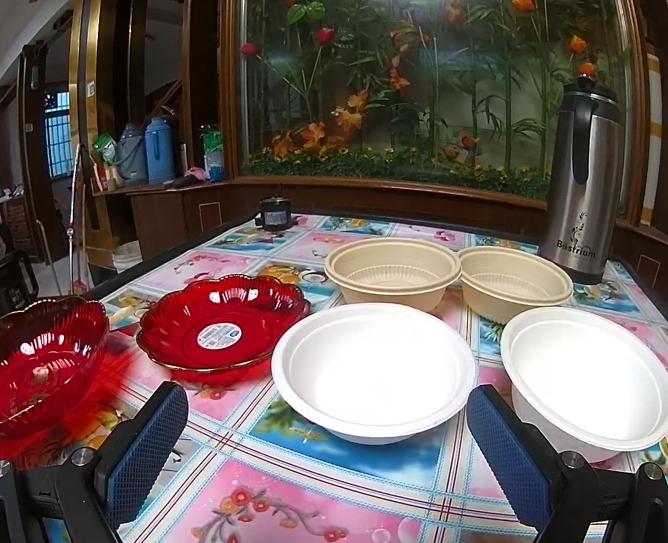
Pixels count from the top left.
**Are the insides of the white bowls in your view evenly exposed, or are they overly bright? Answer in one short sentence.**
They are overly bright, with little detail visible inside.

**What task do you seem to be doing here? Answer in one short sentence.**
I seem to be handling or sorting bowls and dishes on a table.

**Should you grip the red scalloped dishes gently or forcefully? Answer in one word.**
Gently

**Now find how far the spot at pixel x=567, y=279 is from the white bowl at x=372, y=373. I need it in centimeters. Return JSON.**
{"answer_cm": 25.4}

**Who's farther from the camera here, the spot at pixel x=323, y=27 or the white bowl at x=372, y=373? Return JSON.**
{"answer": "spot at pixel x=323, y=27"}

